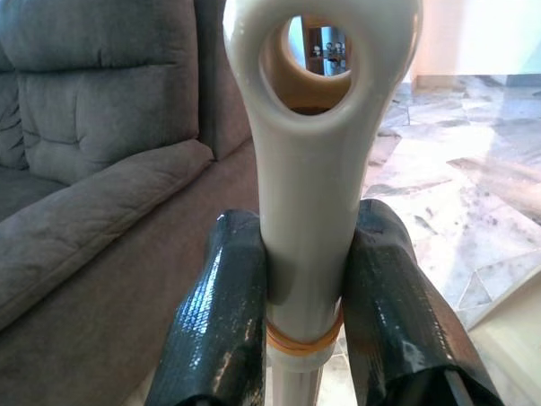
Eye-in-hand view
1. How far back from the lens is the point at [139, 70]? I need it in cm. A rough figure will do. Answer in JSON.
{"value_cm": 81}
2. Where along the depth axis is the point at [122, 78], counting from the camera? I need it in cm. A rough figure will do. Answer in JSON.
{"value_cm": 83}
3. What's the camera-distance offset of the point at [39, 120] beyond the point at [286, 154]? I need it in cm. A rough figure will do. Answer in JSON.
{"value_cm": 100}
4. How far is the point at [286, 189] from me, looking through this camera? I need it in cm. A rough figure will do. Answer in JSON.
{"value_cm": 7}
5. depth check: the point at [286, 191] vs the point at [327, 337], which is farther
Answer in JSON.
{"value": "point at [327, 337]"}
